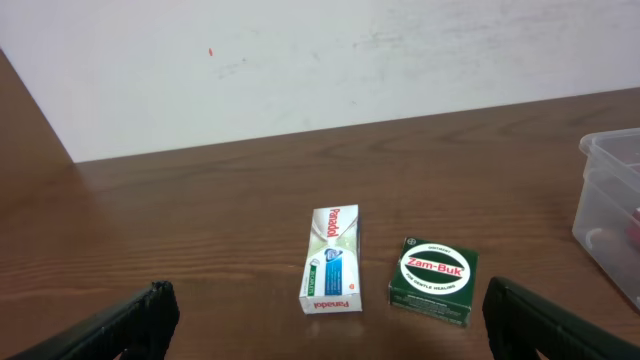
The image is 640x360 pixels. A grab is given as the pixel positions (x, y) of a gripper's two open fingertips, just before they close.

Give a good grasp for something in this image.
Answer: [[301, 262], [370, 259]]

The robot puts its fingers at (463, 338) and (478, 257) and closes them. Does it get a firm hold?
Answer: Yes

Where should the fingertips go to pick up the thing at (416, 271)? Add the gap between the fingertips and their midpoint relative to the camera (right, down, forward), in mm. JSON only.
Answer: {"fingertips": [[387, 269], [488, 294]], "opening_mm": 84, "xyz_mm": [98, 88, 282]}

